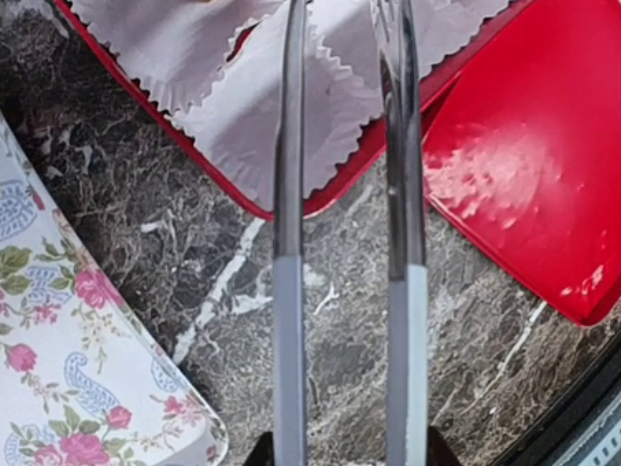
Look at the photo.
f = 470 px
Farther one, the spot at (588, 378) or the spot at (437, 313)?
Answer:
The spot at (588, 378)
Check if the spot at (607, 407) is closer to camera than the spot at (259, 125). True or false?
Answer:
False
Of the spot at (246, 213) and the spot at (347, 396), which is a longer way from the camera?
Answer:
The spot at (347, 396)
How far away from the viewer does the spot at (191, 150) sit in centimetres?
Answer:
About 13.7 cm
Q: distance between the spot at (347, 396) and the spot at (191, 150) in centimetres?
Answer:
About 15.7 cm
